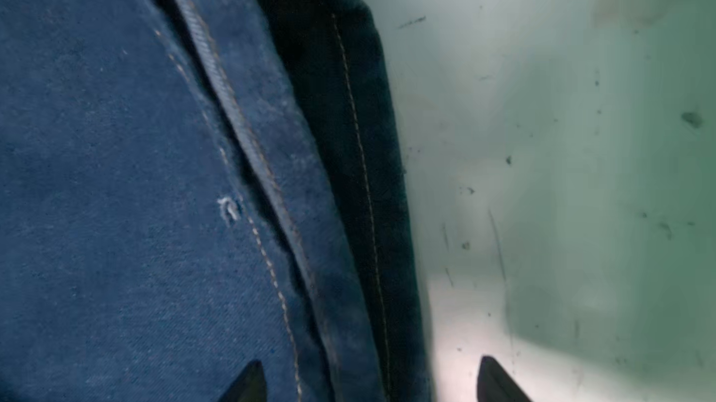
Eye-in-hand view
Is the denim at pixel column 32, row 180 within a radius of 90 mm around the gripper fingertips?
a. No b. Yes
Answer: a
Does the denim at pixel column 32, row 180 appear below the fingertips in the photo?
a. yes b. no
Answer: b
